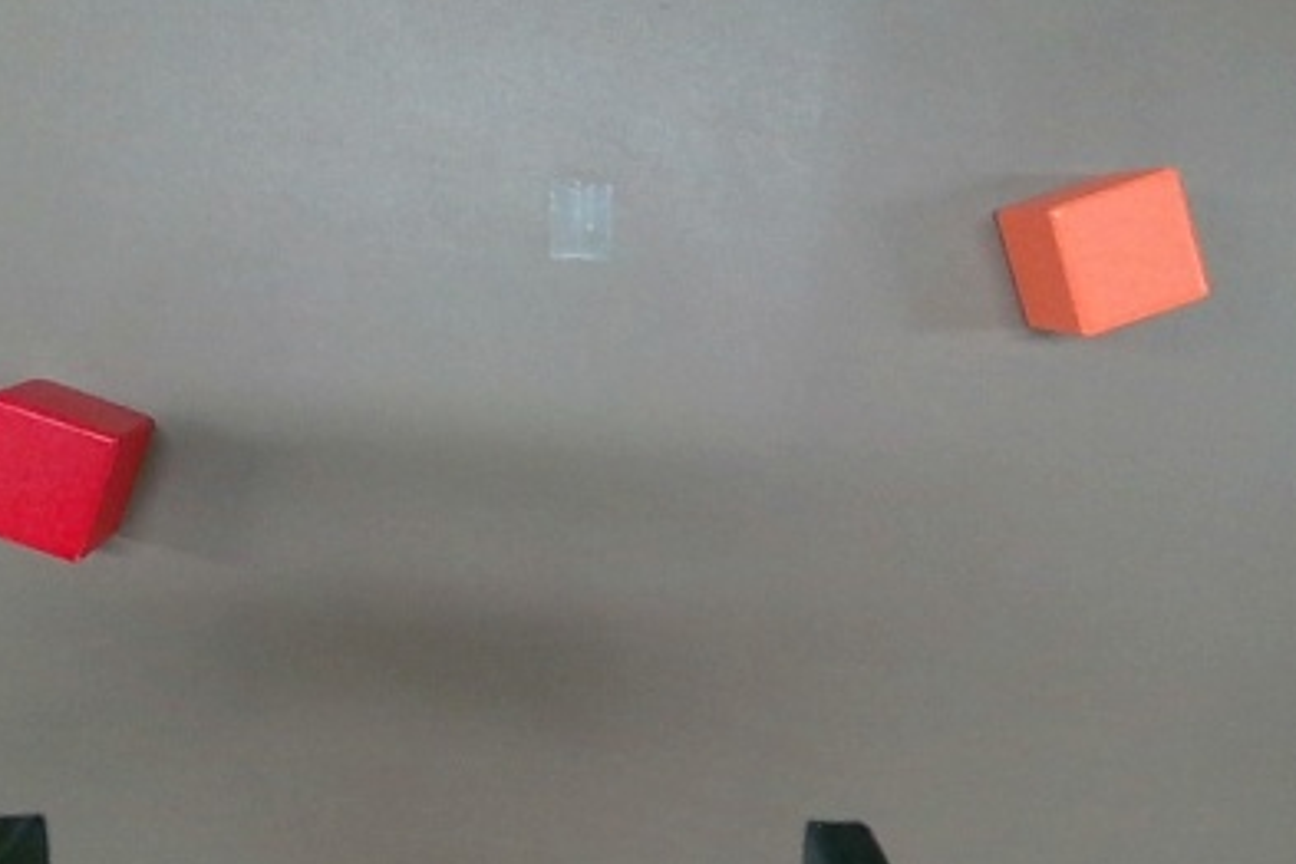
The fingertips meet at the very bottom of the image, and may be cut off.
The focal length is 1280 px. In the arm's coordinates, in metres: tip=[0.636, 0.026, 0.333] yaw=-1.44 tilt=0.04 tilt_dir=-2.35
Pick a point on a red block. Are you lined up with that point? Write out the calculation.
Red block: pixel (57, 453)
Where the gripper would land: (465, 422)
Gap right in the picture: about -0.144 m
Gap up in the picture: about 0.000 m
Picture right, in the arm's axes = (cos(yaw), sin(yaw)) = (cos(-1.44), sin(-1.44)) = (0.130, -0.991)
Picture up, in the arm's axes = (-sin(yaw), cos(yaw)) = (0.991, 0.130)
Move = gap right * picture right + gap up * picture up = -0.144 * (0.130, -0.991) + 0.000 * (0.991, 0.130) = (-0.019, 0.143) m
Goal = tip + move = (0.636, 0.026) + (-0.019, 0.143) = (0.617, 0.169) m
Distance to move = sqrt((-0.019)^2 + 0.143^2) = 0.144 m
Lined up (within 0.02 m)? 0.144 >= 0.02, so no
